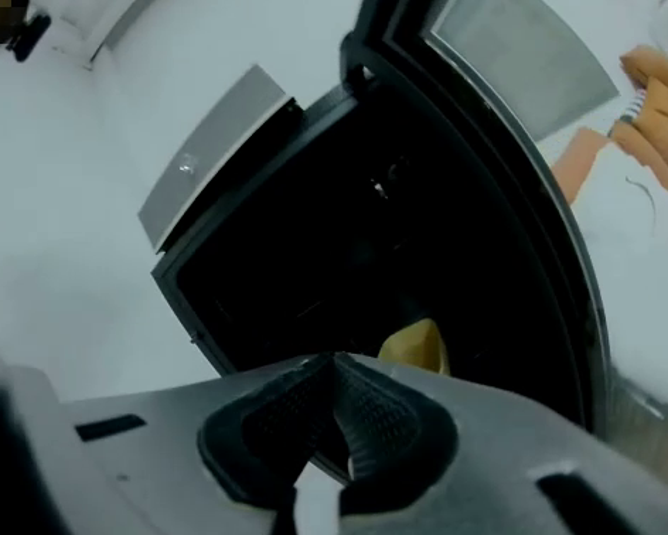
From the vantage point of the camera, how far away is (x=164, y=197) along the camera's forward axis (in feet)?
0.664

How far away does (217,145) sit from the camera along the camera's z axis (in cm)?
17.7

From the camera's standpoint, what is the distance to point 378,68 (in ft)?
0.408

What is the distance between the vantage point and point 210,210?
210mm

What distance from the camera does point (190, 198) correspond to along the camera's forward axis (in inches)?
7.73

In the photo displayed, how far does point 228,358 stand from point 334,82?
2.188 ft

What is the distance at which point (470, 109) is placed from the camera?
0.097 metres

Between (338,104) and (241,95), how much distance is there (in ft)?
0.319

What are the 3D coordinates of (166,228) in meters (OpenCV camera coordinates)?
(-0.198, -0.043, 0.211)

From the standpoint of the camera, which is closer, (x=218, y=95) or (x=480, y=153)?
(x=480, y=153)

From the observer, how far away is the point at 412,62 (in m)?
0.099

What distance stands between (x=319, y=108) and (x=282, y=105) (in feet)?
0.121

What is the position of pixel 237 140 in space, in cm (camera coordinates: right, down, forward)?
(-9.3, -12.0, 17.3)

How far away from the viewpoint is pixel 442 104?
106 millimetres

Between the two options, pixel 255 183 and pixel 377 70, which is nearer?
pixel 377 70

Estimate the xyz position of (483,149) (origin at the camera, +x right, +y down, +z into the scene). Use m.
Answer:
(0.095, -0.073, 0.107)

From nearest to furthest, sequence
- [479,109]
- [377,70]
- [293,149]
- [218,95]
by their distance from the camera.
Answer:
[479,109], [377,70], [293,149], [218,95]

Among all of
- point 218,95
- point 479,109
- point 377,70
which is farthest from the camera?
point 218,95

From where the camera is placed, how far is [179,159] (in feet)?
0.617

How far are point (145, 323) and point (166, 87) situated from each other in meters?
0.865

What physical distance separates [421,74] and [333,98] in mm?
99

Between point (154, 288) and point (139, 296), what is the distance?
0.191 ft

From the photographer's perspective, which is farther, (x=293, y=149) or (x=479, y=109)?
(x=293, y=149)
